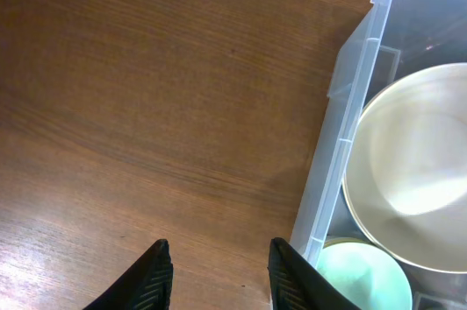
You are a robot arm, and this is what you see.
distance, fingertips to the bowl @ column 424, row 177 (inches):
12.9
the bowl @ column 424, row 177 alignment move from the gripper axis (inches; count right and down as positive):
[9.1, 3.8]
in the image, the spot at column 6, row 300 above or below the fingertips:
below
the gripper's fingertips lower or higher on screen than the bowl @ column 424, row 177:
lower
